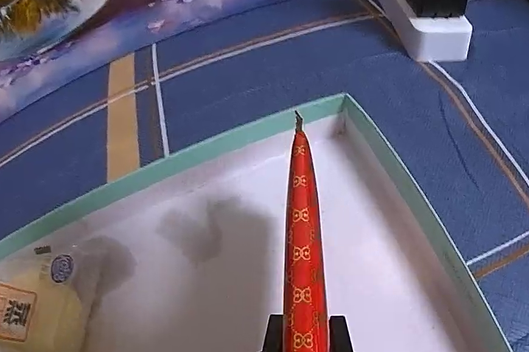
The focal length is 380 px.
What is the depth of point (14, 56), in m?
0.248
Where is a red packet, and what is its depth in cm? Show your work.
Pixel: (307, 285)
Edge pixels: (283, 312), (327, 309)
Apparent size = √((327 - 283)² + (312 - 309)²) = 44 px
Real size ≈ 1.1 cm
Distance = focal length × real size / apparent size = 380 × 1.1 / 44 = 9.5 cm
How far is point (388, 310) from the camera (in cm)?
17.0
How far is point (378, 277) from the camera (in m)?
0.178
